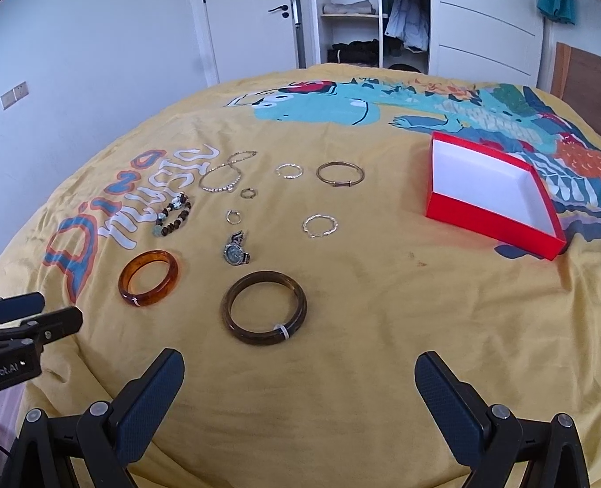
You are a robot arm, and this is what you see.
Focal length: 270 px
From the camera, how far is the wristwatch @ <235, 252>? 291 mm
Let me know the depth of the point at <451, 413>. 64 mm
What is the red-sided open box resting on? The red-sided open box is on the yellow bedspread.
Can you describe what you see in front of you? I see several bangles, rings, a beaded bracelet and a watch laid out on a yellow patterned bedspread beside an open red and white box, with gripper fingers in the foreground and a door and open wardrobe in the background.
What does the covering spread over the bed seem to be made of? Fabric
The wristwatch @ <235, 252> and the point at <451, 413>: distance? 260 mm
